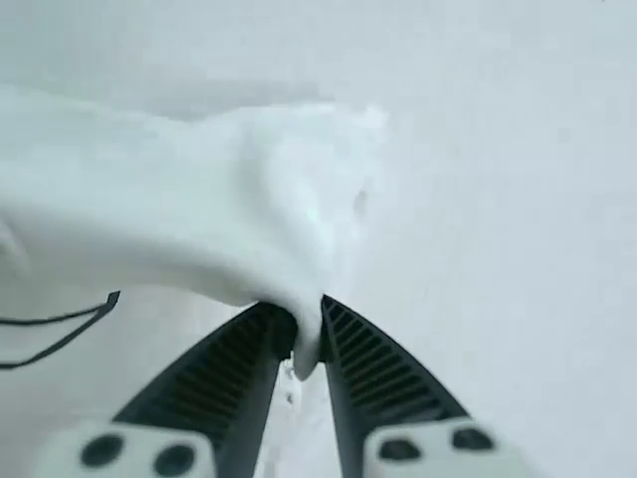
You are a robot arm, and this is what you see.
- depth reading for the point at 561,20: 9.9 in
- sensor-to-point at 499,368 distance: 9.0 in
- Distance (the point at 476,458, the point at 610,333): 8.3 in
- distance from camera to the point at 476,458: 2.9 in
- the point at 264,68 depth from viewpoint: 8.8 in
- estimated depth of the point at 506,270: 9.2 in
- range the point at 499,368 to the point at 506,270: 2.0 in
- range to the point at 610,333: 9.5 in
